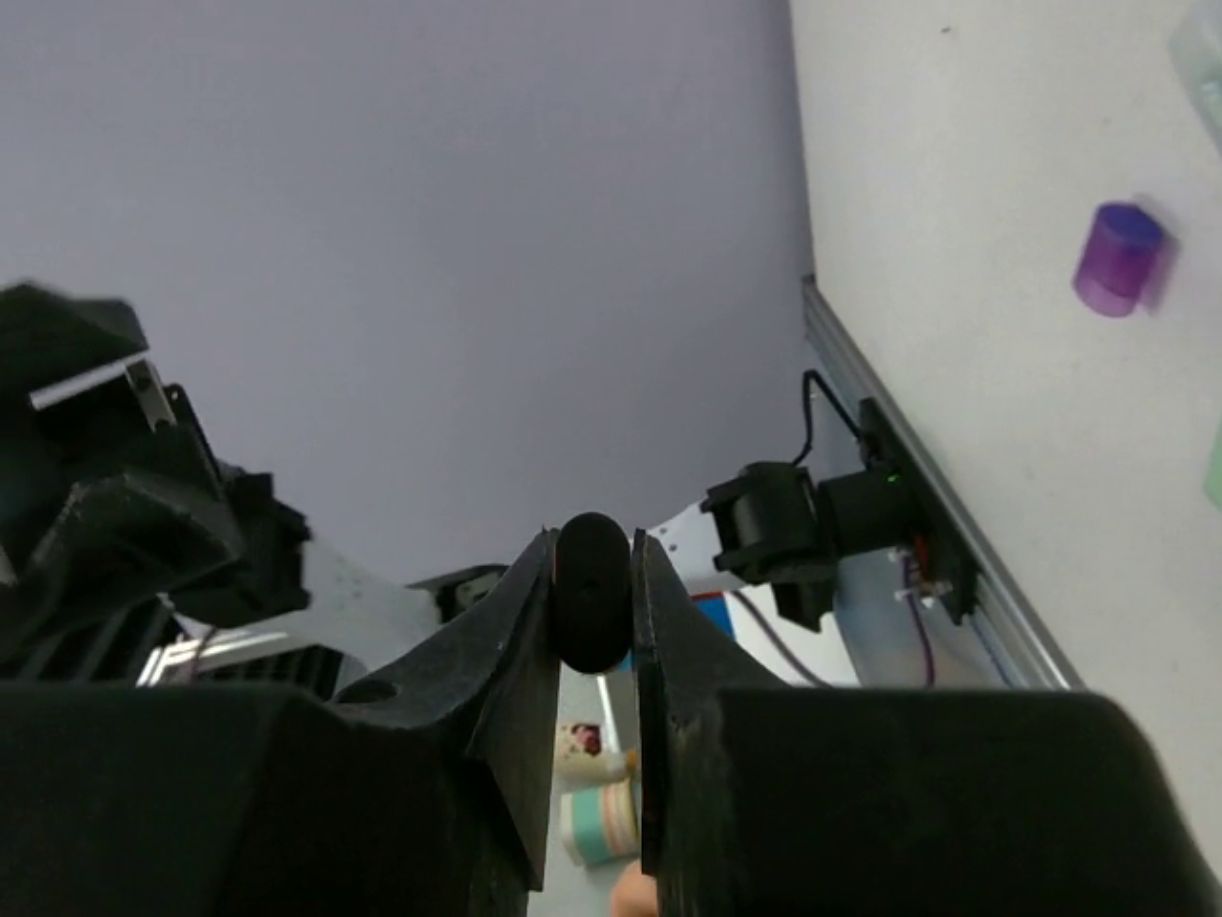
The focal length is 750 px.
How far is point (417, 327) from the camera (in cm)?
77.4
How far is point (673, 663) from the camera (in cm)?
8.2
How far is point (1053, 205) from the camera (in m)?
0.297
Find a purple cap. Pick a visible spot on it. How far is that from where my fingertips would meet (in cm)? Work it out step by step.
Where the fingertips would meet: at (598, 547), depth ≈ 14.9 cm
Purple cap: at (1121, 249), depth ≈ 24.5 cm
Ahead = object depth - fingertip depth = 24.5 - 14.9 = 9.6 cm
Right of the fingertips ≈ 16.9 cm
Down from the fingertips ≈ -8.6 cm
Straight-line distance = √(ahead² + right² + down²) = √(9.6² + 16.9² + (-8.6)²) = 21.3 cm
